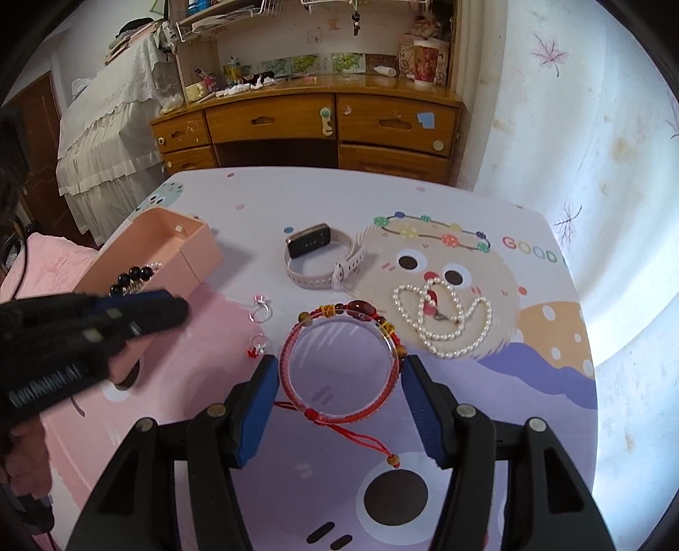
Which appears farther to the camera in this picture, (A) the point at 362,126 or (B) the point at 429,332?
(A) the point at 362,126

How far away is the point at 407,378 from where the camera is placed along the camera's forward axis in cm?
10.5

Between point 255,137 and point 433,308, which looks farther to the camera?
point 255,137

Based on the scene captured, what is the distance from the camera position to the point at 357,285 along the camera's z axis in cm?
21.9

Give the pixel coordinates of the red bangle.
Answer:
(339, 368)

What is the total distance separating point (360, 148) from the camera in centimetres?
68.2

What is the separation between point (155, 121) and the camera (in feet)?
2.264

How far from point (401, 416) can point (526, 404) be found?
0.101 meters

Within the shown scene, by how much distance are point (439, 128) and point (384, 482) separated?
74.6 cm

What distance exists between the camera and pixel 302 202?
0.296 metres

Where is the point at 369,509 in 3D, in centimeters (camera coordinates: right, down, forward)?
(1.7, 13.3, 11.6)

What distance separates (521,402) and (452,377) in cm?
6.4

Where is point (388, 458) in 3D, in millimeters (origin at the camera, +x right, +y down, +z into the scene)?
(29, 104, 136)

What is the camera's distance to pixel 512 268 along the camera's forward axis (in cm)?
22.7

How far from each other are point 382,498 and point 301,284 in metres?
0.175

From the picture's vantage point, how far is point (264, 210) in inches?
11.50

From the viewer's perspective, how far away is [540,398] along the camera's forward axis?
0.147 metres

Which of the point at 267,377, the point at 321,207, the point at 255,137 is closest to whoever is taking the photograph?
the point at 267,377
